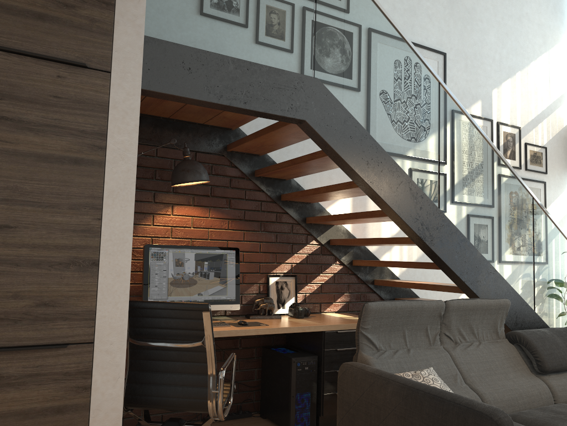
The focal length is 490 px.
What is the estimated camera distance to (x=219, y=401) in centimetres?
240

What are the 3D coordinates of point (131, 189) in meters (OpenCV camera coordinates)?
(-0.66, -0.10, 2.15)

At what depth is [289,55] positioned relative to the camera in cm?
284

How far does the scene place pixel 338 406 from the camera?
273 cm

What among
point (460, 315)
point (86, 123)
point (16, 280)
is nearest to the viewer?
point (16, 280)

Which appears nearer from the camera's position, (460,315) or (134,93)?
(134,93)

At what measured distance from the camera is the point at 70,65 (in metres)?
2.05

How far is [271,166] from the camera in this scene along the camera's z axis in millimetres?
3724

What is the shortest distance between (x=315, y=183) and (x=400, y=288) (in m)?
1.34

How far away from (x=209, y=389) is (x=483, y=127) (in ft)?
14.2

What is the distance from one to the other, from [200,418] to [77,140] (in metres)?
2.44

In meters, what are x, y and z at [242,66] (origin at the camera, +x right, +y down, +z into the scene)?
(-0.22, -0.79, 2.63)

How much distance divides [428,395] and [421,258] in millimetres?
2776

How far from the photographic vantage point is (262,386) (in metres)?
3.76

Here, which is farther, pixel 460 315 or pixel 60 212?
pixel 460 315

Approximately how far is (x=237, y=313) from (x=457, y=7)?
4042mm

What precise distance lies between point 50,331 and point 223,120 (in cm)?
208

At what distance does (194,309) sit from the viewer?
2353 mm

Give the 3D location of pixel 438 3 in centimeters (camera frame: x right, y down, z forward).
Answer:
(164, -222, 519)

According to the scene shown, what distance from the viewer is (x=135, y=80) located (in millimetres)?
2183

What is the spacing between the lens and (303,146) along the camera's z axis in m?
4.23

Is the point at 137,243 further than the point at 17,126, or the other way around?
the point at 137,243

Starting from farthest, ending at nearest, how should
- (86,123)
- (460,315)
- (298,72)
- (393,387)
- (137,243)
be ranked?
1. (137,243)
2. (460,315)
3. (298,72)
4. (393,387)
5. (86,123)
